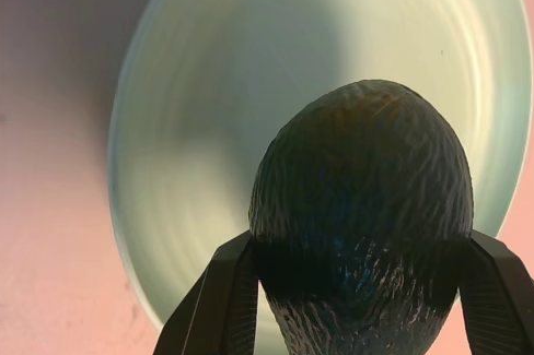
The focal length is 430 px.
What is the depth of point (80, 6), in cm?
11.4
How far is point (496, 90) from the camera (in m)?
0.211
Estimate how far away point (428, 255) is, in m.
0.096
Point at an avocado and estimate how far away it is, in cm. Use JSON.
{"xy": [361, 215], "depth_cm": 9.0}
